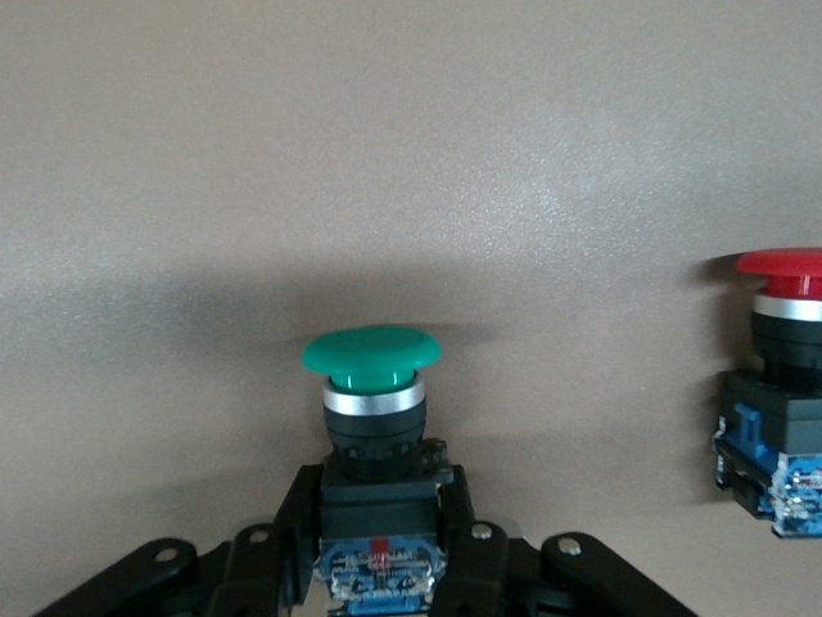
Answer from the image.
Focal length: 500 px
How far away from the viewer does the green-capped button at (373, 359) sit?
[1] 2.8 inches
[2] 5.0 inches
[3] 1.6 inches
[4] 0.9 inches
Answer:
2
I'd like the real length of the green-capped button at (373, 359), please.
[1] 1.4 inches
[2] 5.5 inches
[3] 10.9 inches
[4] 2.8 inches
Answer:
1
